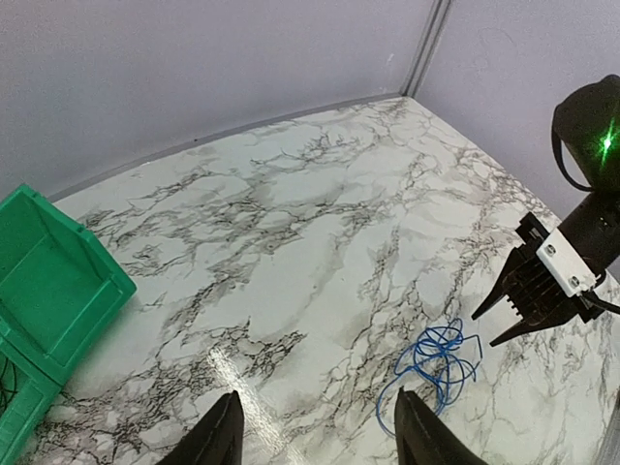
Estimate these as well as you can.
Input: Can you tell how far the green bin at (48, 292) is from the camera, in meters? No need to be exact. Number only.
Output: 0.27
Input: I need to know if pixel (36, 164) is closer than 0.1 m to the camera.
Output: no
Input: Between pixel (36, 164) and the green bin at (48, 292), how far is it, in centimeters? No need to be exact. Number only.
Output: 18
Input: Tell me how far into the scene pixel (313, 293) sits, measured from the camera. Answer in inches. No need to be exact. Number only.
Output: 13
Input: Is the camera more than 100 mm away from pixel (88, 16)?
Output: yes
